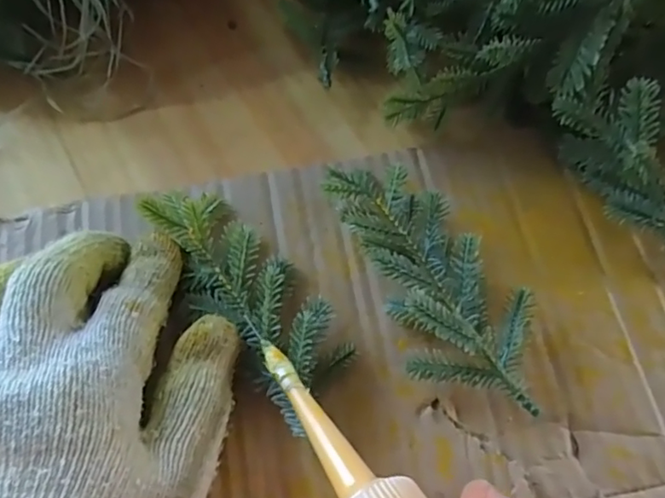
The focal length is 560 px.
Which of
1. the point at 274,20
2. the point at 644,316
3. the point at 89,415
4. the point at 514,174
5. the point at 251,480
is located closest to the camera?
the point at 89,415

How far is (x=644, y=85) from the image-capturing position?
22.7cm

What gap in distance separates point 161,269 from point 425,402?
0.406 feet

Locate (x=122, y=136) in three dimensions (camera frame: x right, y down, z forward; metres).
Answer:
(-0.111, -0.059, 0.293)

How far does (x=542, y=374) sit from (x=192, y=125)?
210 mm

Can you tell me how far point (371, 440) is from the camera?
0.228m

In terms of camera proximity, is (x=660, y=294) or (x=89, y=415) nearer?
(x=89, y=415)

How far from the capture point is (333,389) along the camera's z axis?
0.235 m

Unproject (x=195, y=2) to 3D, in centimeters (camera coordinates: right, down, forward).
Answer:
(-7.9, -14.3, 32.2)

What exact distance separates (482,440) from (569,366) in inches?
1.96

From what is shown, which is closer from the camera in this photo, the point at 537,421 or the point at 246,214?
the point at 537,421

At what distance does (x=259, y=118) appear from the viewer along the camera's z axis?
0.974 ft

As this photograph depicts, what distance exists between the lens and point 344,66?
0.308m

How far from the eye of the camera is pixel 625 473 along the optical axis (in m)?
0.222

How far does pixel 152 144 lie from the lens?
11.43 inches

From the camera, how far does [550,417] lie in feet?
0.758

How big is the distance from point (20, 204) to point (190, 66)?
0.114 meters

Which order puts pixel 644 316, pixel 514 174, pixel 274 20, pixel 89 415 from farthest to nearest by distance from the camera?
pixel 274 20
pixel 514 174
pixel 644 316
pixel 89 415

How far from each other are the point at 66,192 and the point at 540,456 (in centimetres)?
25.1

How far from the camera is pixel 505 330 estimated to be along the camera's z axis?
0.750 ft

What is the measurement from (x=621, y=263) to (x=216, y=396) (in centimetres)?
18.7

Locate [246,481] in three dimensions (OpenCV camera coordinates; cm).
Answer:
(-3.4, 9.3, 22.2)

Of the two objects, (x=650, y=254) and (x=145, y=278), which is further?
(x=650, y=254)
